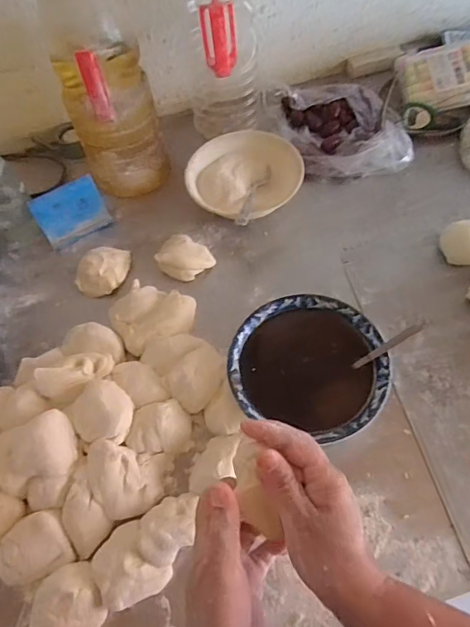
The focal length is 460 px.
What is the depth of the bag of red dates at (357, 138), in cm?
72.0
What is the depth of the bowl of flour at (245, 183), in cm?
68.8
